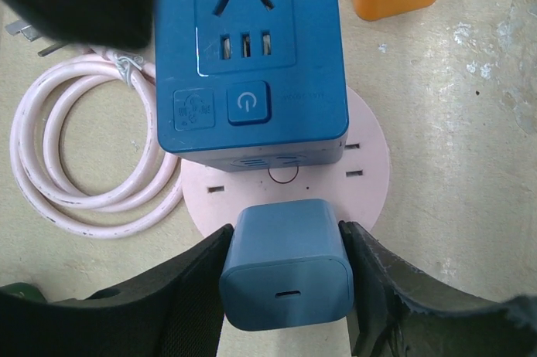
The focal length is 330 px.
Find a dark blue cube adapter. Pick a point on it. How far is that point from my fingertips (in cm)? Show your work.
Where the fingertips would meet: pixel (292, 229), depth ≈ 14.8 cm
Dark blue cube adapter: pixel (253, 106), depth ≈ 9.8 cm
Ahead = object depth - fingertip depth = 9.8 - 14.8 = -5.0 cm
Right of the fingertips ≈ -0.9 cm
Down from the fingertips ≈ -4.4 cm
Distance = sqrt(ahead^2 + right^2 + down^2) = sqrt((-5.0)^2 + (-0.9)^2 + (-4.4)^2) = 6.7 cm
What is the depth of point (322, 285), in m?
0.104
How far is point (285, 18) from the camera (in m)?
0.101
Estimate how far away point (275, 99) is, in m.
0.099
